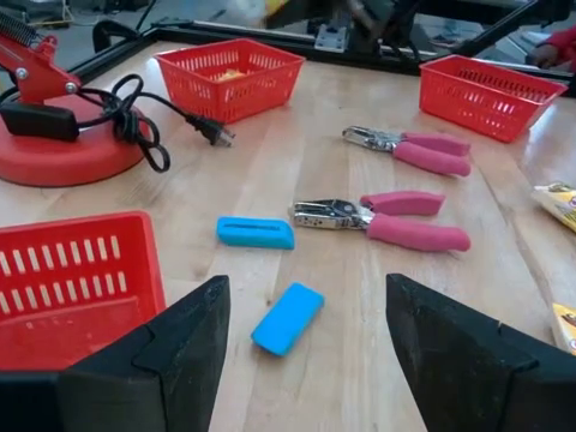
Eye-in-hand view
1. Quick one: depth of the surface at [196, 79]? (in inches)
Approximately 16.6 in.
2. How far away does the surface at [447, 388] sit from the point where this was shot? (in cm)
It's about 7.6 cm away.
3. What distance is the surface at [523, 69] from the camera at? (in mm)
I'd say 718 mm.
